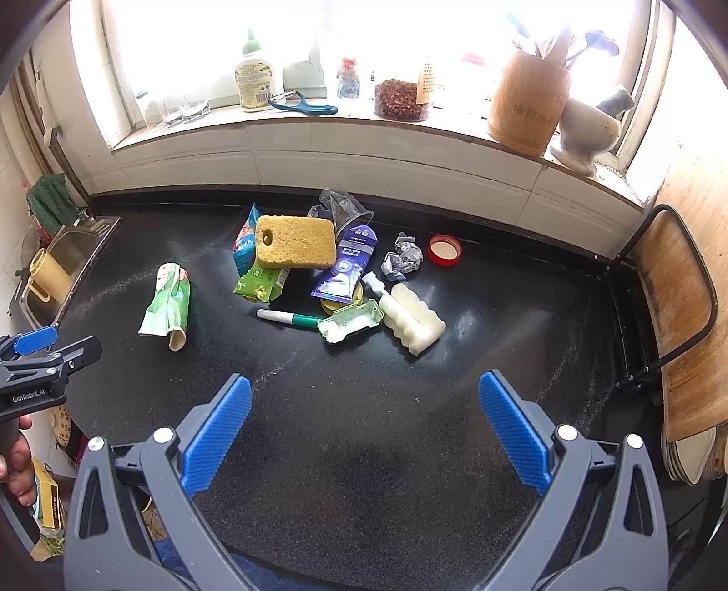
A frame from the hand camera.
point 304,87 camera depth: 35 centimeters
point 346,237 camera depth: 40 centimeters
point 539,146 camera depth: 28 centimeters
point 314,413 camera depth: 30 centimeters
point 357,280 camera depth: 36 centimeters
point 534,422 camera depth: 7 centimeters
